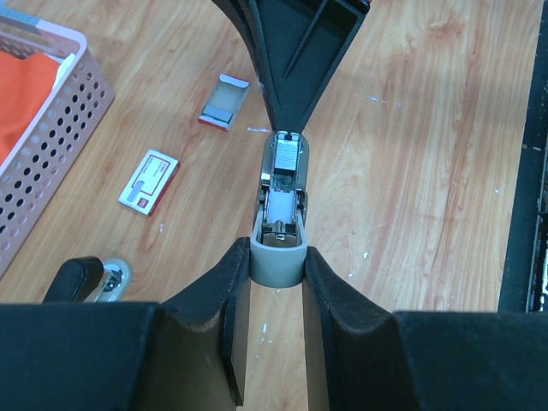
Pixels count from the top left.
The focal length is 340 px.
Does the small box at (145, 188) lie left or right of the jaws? left
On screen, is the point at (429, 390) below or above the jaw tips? Below.
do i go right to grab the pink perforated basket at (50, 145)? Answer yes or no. No.
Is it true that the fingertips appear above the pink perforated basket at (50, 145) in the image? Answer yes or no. No.
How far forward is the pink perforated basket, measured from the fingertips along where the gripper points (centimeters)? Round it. 18
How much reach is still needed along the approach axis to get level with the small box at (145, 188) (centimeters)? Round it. 16
